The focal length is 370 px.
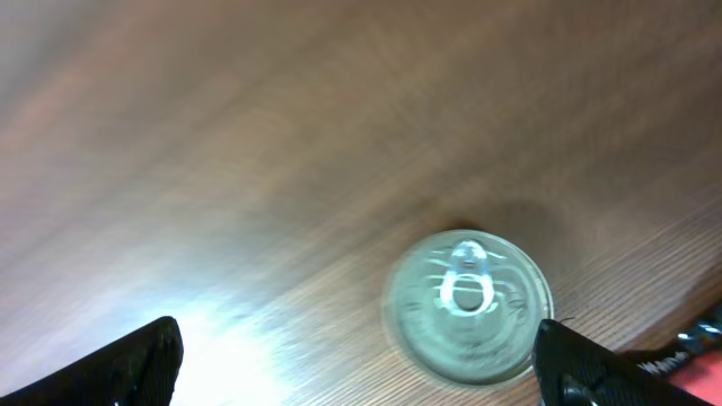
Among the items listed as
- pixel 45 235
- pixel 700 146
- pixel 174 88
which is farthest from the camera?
pixel 45 235

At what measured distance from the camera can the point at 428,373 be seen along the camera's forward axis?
0.214 meters

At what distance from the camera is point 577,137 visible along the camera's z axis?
0.202 meters

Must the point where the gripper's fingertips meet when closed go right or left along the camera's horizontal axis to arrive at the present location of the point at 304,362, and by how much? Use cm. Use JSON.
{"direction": "left", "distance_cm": 3.4}

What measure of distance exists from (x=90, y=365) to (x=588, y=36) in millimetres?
257

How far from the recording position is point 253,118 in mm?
250

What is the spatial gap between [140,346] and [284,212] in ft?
0.540

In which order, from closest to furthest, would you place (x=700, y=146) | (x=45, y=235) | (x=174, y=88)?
(x=700, y=146)
(x=174, y=88)
(x=45, y=235)

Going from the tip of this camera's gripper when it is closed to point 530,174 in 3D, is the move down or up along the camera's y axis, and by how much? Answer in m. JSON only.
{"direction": "up", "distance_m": 0.051}

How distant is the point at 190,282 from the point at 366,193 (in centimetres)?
13.9

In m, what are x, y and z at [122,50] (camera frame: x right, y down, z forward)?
(-0.181, -0.117, 0.279)

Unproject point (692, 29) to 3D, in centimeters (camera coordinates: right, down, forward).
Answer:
(17.8, -9.1, 19.3)

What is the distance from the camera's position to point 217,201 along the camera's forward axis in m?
0.253

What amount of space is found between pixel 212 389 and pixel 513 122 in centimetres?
25.9

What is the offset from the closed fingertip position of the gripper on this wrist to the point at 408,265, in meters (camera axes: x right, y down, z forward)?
(0.031, 0.003, 0.126)

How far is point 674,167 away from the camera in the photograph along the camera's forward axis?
19.1 cm

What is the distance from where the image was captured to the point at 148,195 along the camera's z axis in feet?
0.874

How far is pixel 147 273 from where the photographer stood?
0.263m

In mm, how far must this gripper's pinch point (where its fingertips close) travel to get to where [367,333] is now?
137

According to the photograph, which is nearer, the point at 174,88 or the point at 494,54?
the point at 494,54

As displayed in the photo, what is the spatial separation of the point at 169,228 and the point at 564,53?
0.278m

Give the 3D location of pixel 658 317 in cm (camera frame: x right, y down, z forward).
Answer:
(15.7, 6.0, 18.9)

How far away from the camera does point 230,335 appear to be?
0.804 feet

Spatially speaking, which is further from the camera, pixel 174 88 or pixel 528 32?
pixel 174 88

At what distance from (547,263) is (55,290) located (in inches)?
13.85

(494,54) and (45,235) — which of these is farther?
(45,235)

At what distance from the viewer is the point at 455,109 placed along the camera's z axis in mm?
219
